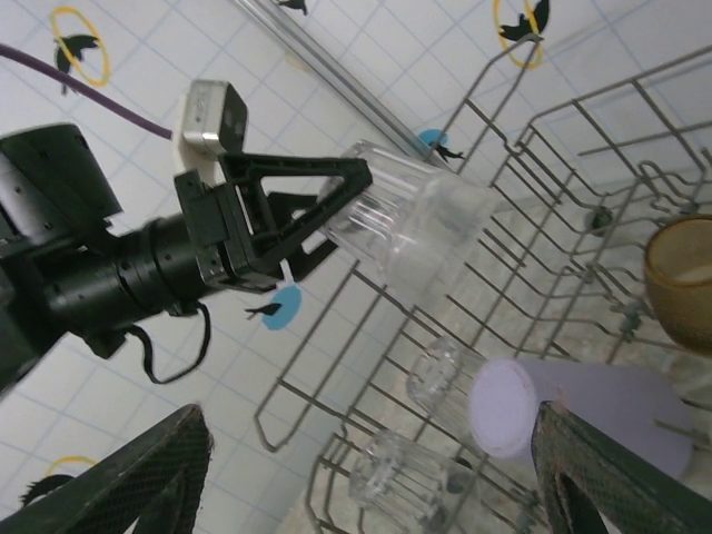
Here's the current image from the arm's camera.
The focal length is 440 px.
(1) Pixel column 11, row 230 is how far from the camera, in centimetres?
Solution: 23.7 centimetres
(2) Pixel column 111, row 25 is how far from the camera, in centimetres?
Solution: 63.8 centimetres
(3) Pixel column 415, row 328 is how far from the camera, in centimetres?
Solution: 74.4 centimetres
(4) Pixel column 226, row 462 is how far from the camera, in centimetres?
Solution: 72.0 centimetres
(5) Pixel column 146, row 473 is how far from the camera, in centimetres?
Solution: 7.0 centimetres
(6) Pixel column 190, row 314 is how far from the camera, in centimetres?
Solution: 27.8 centimetres
